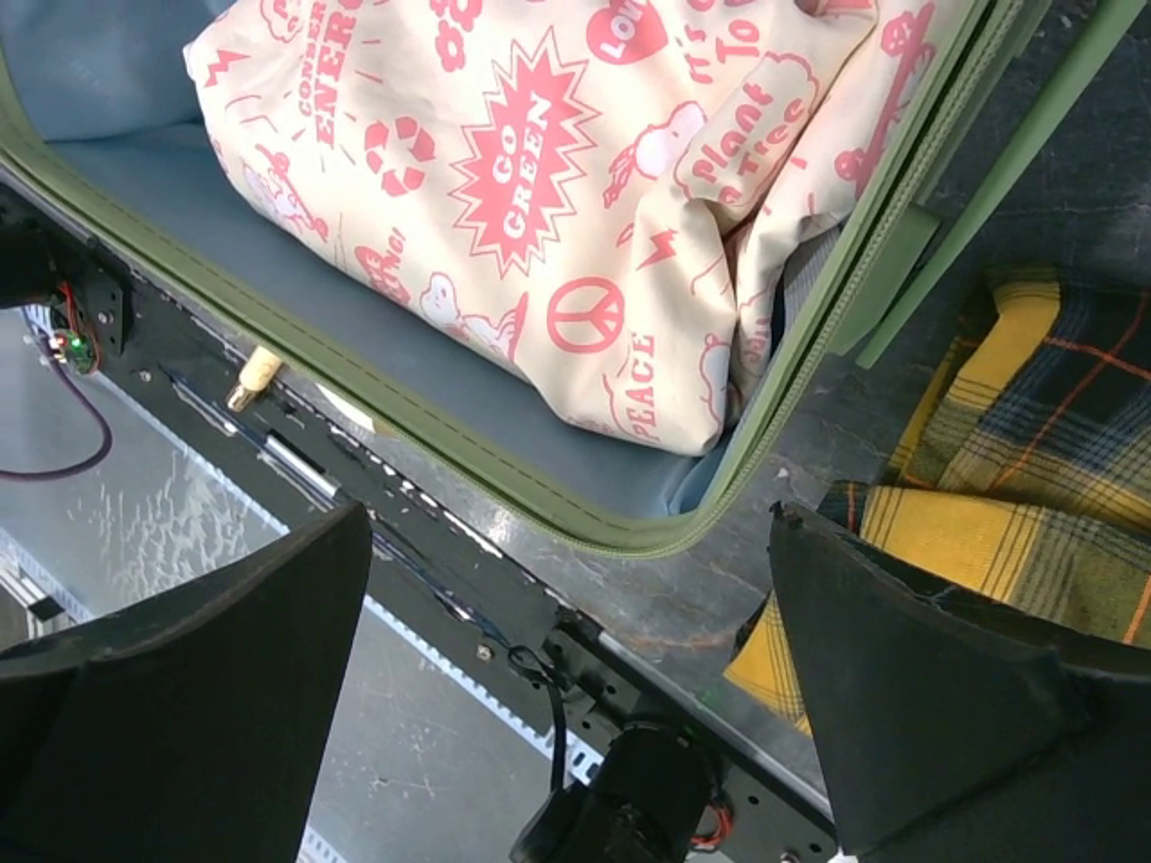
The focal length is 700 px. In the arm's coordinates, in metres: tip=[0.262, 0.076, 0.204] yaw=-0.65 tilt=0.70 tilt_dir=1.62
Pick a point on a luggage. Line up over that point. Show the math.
Luggage: at (105, 144)
Going straight down, the gripper lands at: (723, 378)
Error right in the image ≈ -0.343 m
Error up in the image ≈ 0.079 m
Image right, in the arm's axes = (cos(yaw), sin(yaw)) = (cos(-0.65), sin(-0.65)) = (0.796, -0.605)
Image up, in the arm's axes = (-sin(yaw), cos(yaw)) = (0.605, 0.796)
Move = error right × image right + error up × image up = -0.343 × (0.796, -0.605) + 0.079 × (0.605, 0.796) = (-0.225, 0.270) m
New position = tip + move = (0.262, 0.076) + (-0.225, 0.270) = (0.037, 0.346) m
Distance to move = √((-0.225)² + 0.270²) = 0.351 m
Already lined up (within 0.02 m)? 0.351 ≥ 0.02, so no
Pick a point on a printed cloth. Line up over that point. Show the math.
Printed cloth: at (585, 184)
Going straight down, the gripper lands at: (723, 378)
Error right in the image ≈ -0.054 m
Error up in the image ≈ 0.062 m
Image right, in the arm's axes = (cos(yaw), sin(yaw)) = (cos(-0.65), sin(-0.65)) = (0.796, -0.605)
Image up, in the arm's axes = (-sin(yaw), cos(yaw)) = (0.605, 0.796)
Move = error right × image right + error up × image up = -0.054 × (0.796, -0.605) + 0.062 × (0.605, 0.796) = (-0.005, 0.082) m
New position = tip + move = (0.262, 0.076) + (-0.005, 0.082) = (0.257, 0.158) m
Distance to move = √((-0.005)² + 0.082²) = 0.082 m
Already lined up (within 0.02 m)? 0.082 ≥ 0.02, so no
